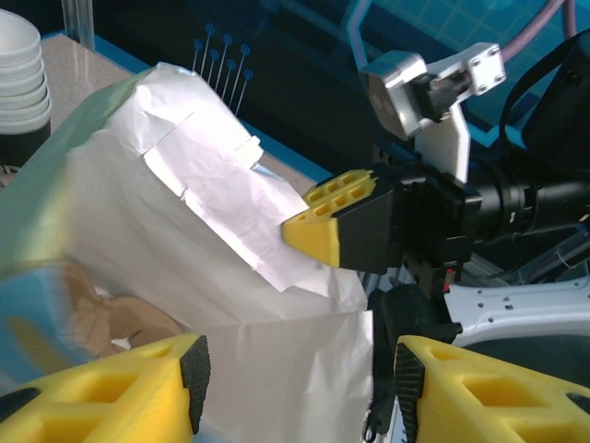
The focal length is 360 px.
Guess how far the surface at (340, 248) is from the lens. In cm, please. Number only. 21.3
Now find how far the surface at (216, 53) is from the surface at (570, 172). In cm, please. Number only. 61.9
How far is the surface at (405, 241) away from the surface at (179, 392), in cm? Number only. 17.9
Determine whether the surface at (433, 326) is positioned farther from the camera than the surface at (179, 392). Yes.
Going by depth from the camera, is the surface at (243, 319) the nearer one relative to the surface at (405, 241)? No.
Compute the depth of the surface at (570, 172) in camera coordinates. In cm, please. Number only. 21.2
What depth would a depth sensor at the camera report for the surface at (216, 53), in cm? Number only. 66.6
